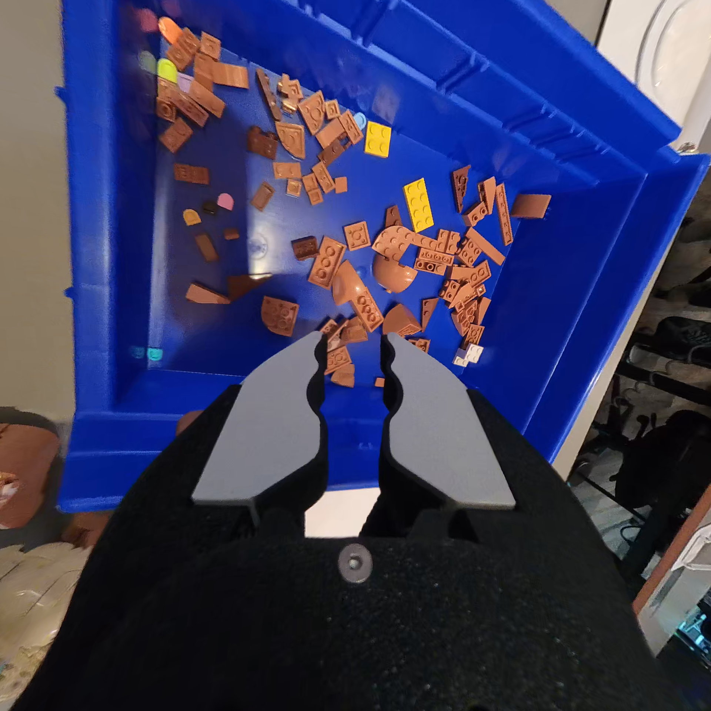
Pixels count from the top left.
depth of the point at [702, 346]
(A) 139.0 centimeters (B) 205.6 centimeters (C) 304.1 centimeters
(A)

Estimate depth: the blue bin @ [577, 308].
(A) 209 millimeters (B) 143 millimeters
(A)

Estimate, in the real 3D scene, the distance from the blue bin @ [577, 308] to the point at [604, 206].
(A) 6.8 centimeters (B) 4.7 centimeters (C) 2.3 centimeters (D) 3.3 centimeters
(A)

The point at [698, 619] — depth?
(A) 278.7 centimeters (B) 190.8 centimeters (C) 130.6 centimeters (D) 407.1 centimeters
(D)

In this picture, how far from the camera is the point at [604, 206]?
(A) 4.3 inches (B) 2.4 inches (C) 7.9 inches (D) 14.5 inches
(C)

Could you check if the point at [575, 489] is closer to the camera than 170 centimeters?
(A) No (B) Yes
(A)

